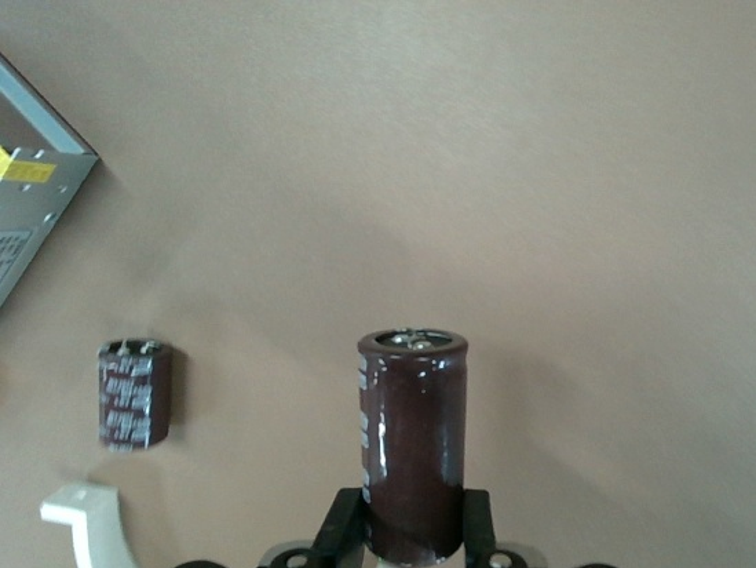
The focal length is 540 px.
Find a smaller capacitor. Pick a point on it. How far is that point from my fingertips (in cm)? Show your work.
Where the fingertips would meet: pixel (411, 538), depth ≈ 16.4 cm
Smaller capacitor: pixel (132, 396), depth ≈ 24.3 cm
Ahead = object depth − fingertip depth = 24.3 − 16.4 = 7.9 cm
Right of the fingertips ≈ -13.3 cm
Down from the fingertips ≈ -3.5 cm
Distance = √(ahead² + right² + down²) = √(7.9² + (-13.3)² + (-3.5)²) = 15.9 cm
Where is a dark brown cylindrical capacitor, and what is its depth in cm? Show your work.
Position in the image: (413, 433)
Opposite edges: (413, 330), (413, 567)
Size in pixels = 567 − 330 = 237 px
Real size ≈ 6.7 cm
Distance = focal length × real size ÷ size in pixels = 540 × 6.7 ÷ 237 = 15.3 cm
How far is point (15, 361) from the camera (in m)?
0.282
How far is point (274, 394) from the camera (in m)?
0.254
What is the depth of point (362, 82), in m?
0.214
